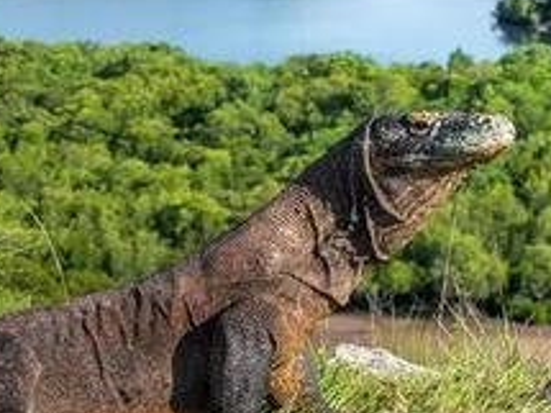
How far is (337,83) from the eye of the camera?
60.0 meters

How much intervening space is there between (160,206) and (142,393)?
3707 centimetres

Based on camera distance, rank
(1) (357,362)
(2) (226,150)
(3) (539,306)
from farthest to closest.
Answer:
(2) (226,150) → (3) (539,306) → (1) (357,362)

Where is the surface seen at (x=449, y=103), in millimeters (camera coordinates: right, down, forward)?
(5717, -3377, 57978)

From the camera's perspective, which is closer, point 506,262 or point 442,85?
point 506,262

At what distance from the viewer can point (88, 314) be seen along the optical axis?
228 inches

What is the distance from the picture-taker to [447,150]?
5.57 metres

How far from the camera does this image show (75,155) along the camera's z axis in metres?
51.2

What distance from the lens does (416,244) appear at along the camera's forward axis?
134 feet

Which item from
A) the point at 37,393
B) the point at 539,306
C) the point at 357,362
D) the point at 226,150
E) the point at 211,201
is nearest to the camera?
the point at 37,393

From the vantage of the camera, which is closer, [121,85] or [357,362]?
[357,362]

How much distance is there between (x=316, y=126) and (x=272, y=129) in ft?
6.74

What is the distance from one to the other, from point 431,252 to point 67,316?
34694 millimetres

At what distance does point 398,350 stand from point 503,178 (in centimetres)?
3928

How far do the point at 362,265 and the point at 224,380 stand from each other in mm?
663

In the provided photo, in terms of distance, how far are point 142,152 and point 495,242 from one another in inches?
672

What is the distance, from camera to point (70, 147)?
171 ft

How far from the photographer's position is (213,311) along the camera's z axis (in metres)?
5.80

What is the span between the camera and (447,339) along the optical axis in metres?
7.56

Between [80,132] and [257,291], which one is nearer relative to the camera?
[257,291]

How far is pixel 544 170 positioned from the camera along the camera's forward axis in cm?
4777

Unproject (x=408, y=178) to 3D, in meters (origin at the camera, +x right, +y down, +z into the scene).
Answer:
(0.43, -0.09, 5.75)

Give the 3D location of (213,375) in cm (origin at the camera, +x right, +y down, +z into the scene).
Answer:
(-20, 55, 565)
